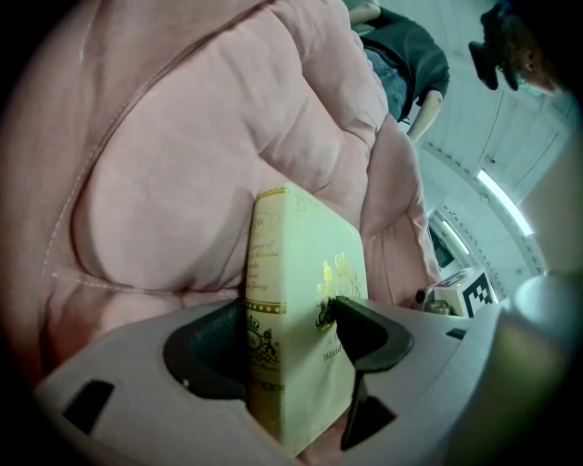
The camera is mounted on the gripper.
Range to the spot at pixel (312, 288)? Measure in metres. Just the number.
0.081
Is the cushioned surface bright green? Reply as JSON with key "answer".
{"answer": "no"}
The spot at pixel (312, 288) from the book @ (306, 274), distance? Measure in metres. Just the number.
0.011
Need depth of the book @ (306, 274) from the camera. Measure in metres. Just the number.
0.081
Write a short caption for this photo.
Gripper holding a book against pink cushions
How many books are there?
There is one book.
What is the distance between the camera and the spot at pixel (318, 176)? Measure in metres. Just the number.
0.188
